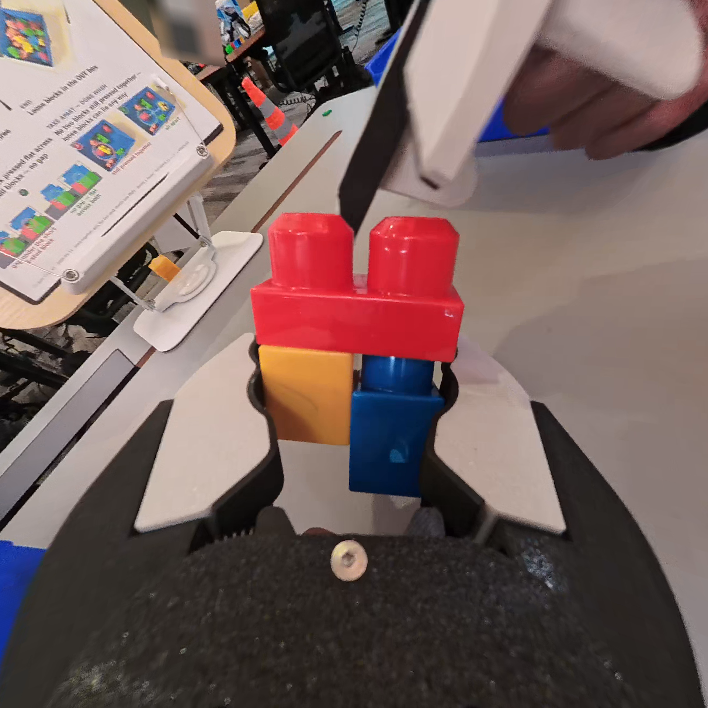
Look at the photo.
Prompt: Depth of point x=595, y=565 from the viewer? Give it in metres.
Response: 0.052 meters

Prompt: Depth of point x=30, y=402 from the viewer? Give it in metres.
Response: 2.209 meters

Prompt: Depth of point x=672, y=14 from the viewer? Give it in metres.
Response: 0.062 meters

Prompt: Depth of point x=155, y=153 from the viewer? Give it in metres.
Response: 0.330 meters

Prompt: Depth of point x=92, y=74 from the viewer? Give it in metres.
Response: 0.307 meters

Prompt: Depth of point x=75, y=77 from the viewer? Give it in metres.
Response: 0.300 meters

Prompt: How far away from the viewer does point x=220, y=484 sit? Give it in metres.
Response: 0.065 meters

